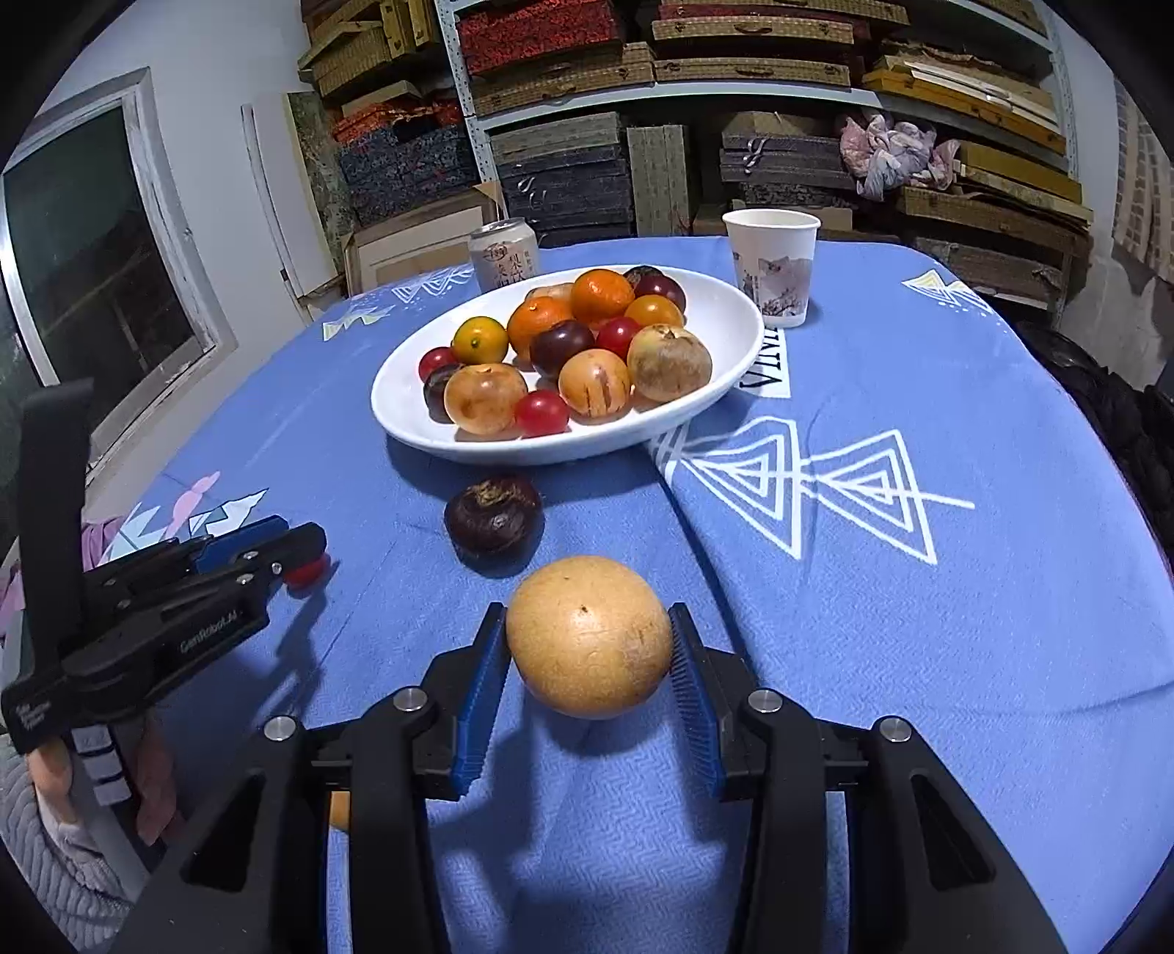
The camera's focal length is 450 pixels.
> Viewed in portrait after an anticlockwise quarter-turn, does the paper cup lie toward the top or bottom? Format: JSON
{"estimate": "top"}
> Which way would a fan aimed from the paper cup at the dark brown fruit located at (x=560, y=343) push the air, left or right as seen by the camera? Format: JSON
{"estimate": "left"}
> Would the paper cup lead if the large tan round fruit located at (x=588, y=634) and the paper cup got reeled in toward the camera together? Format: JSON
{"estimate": "no"}
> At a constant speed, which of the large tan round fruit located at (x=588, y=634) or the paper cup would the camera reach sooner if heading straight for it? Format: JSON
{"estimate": "the large tan round fruit"}
